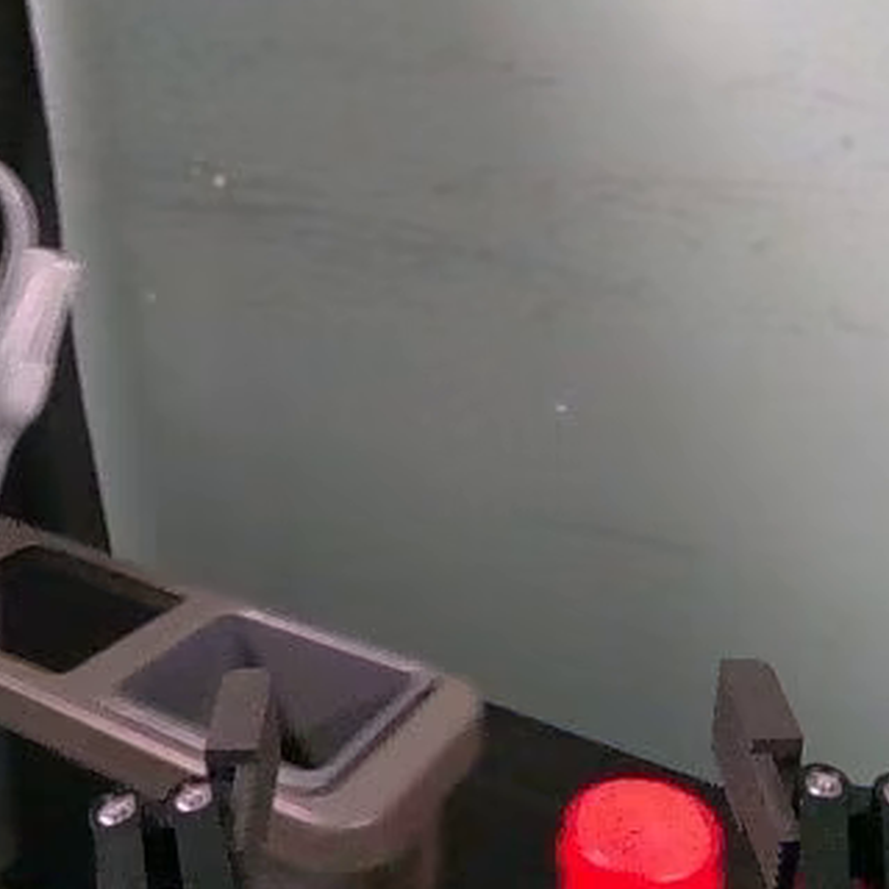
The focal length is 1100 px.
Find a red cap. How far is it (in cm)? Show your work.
Pixel: (640, 848)
Endpoints: (558, 842), (720, 869)
Size in pixels = √((720 − 558)² + (869 − 842)²) = 164 px
Actual size ≈ 3.1 cm
Depth = focal length × actual size / size in pixels = 1100 × 3.1 / 164 = 20.8 cm
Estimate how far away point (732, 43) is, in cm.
68.3
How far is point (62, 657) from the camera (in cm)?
26.6
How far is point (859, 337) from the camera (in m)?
0.681
